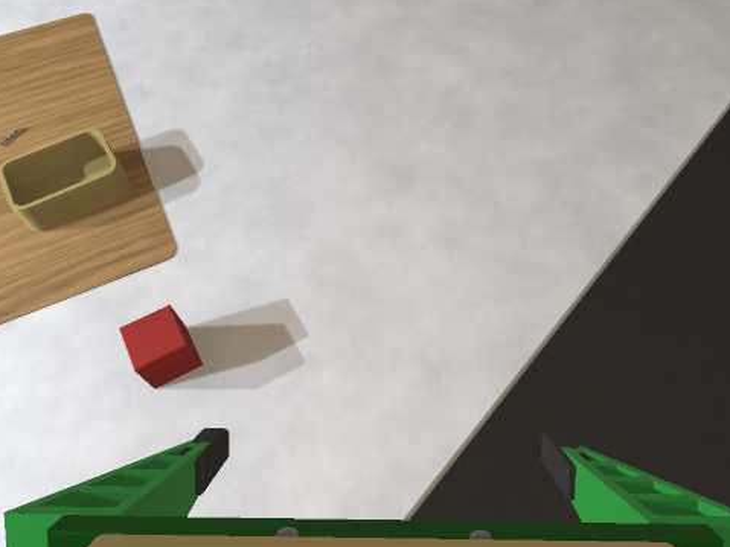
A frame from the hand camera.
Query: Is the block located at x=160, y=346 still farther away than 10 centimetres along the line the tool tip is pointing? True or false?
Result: True.
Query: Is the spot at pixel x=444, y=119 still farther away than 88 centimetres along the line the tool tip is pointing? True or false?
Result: False.
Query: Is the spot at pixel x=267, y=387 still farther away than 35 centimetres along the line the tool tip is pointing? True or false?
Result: False.
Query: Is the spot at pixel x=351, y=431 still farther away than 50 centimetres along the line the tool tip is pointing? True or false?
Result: False.
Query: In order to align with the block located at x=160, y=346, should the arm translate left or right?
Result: Hmm, left.
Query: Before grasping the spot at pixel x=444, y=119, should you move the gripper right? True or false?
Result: True.
